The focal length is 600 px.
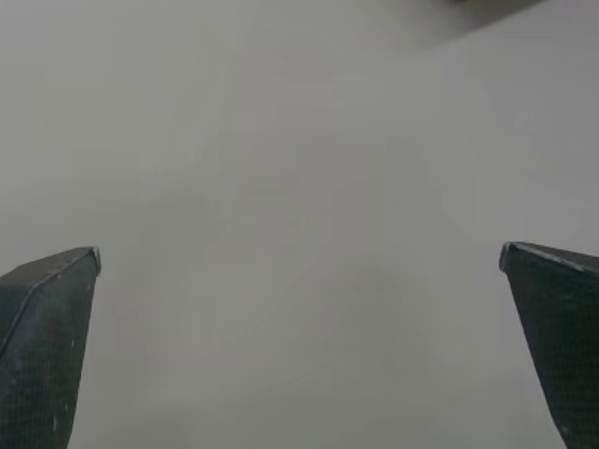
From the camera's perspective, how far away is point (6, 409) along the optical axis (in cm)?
6.1

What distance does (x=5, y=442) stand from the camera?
0.060 m

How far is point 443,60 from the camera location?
0.161 m

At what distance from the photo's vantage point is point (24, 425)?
6.5 cm

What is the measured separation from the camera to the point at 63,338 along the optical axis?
8.0 centimetres

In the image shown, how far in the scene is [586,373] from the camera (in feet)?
0.274

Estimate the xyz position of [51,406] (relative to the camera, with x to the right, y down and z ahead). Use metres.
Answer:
(-0.032, 0.023, 0.073)

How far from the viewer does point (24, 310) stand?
6.8cm

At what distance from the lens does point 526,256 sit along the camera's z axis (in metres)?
0.100

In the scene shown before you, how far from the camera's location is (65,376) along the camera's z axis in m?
0.080
